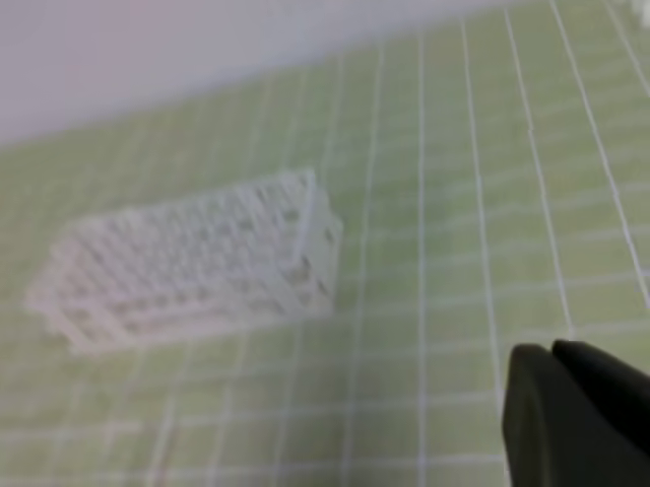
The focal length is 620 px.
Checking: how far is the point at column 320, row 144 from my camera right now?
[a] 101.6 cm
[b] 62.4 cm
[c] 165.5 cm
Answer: b
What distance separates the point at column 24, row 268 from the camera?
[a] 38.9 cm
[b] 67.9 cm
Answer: b
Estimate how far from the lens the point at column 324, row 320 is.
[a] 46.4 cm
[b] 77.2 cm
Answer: a
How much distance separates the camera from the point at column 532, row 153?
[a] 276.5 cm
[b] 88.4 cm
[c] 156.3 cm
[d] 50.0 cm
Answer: d
